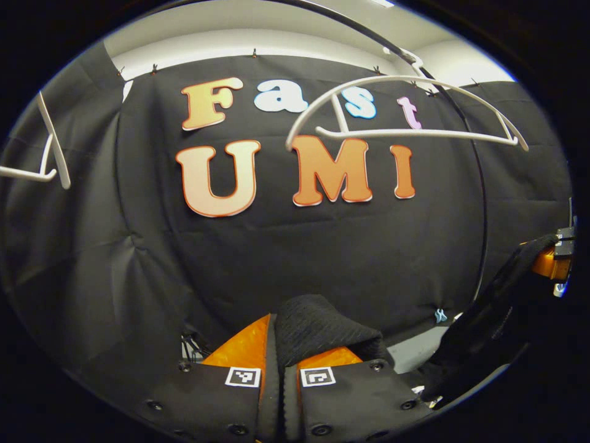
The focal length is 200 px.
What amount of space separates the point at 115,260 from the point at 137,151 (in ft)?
1.735

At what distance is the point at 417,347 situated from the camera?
33.39 inches

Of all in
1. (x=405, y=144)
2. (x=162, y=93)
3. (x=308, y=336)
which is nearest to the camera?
(x=308, y=336)

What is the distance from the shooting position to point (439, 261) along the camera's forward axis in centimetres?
92.1

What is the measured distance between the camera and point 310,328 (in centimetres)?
10.1

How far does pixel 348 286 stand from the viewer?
0.845 metres

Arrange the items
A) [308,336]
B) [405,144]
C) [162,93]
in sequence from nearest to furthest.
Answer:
[308,336], [162,93], [405,144]

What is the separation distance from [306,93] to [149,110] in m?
0.743

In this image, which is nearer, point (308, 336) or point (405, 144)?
point (308, 336)

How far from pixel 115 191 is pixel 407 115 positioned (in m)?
1.526

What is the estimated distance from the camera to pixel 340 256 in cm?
82.0

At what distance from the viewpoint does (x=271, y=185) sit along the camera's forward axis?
742 mm

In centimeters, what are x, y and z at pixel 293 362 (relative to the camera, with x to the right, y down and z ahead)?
(0.1, 7.4, 6.9)

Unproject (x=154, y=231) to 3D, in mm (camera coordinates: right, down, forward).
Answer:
(-591, 44, 677)

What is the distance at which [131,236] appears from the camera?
59.7 cm

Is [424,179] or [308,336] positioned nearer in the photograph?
[308,336]

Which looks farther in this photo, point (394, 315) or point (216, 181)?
point (394, 315)

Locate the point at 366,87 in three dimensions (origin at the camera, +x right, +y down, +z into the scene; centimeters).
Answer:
(41.2, -83.2, 78.7)

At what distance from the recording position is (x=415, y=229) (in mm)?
858

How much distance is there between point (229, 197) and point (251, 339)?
0.700m

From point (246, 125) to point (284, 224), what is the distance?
0.486 metres

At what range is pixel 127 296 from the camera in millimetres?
476

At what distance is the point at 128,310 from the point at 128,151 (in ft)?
2.442
